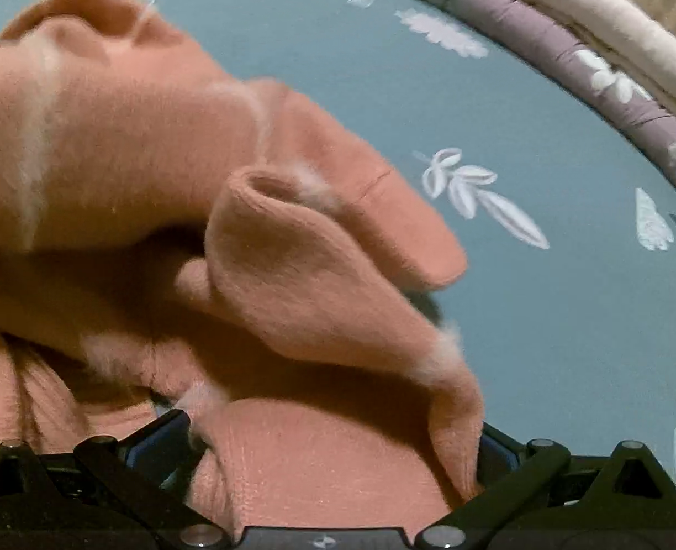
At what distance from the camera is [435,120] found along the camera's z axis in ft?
1.117

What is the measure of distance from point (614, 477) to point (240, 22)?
0.480m

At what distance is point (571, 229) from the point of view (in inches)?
12.04

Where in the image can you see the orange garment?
[117, 163]

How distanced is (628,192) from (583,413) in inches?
13.30

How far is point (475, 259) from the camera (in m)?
0.250

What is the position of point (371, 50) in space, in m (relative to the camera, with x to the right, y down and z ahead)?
(0.039, -0.249, 0.405)

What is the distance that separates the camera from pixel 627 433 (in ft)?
0.673

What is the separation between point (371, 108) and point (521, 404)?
252 millimetres

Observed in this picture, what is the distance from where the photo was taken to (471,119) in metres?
0.364

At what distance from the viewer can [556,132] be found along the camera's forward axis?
421mm

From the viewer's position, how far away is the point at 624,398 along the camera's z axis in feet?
0.725

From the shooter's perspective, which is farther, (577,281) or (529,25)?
(529,25)

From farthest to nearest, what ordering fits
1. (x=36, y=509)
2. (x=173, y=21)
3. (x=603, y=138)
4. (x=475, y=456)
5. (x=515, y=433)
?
(x=603, y=138), (x=173, y=21), (x=515, y=433), (x=475, y=456), (x=36, y=509)

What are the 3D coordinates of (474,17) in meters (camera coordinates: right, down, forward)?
(0.236, -0.454, 0.586)

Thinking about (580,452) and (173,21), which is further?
(173,21)

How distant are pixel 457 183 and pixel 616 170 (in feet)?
1.007

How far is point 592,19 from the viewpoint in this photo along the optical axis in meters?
0.483
